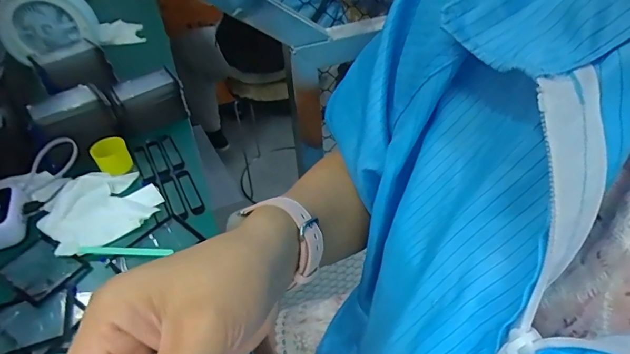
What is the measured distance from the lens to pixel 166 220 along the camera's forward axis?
18.04 inches

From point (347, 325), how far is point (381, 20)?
305 mm

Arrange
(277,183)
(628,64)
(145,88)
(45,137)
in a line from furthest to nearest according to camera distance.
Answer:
(277,183), (145,88), (45,137), (628,64)

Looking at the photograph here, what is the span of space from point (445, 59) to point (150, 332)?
0.580 ft

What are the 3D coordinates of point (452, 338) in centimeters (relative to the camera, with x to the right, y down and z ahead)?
(6.1, 7.2, 18.8)

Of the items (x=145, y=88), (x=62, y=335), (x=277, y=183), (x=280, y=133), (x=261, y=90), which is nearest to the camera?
(x=62, y=335)

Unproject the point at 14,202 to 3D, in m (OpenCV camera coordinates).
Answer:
(-0.324, 0.028, 0.454)

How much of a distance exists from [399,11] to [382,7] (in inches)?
5.78

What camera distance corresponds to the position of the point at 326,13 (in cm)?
38.1

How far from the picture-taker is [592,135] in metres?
0.131

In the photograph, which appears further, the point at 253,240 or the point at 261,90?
the point at 261,90

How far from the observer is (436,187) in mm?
221

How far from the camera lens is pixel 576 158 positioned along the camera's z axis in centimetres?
13.1

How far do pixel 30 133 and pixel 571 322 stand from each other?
55.0 centimetres

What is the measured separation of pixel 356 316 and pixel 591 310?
295mm

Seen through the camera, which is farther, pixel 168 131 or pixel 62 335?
pixel 168 131

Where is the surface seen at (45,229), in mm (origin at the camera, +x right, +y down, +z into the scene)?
(-289, 57, 450)

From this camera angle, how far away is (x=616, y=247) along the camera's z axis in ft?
0.466

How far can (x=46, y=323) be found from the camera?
0.374 meters

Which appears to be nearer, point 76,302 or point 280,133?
point 76,302

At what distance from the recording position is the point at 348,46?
393mm

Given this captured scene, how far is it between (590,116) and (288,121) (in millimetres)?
1756

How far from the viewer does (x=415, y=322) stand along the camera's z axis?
0.207 metres
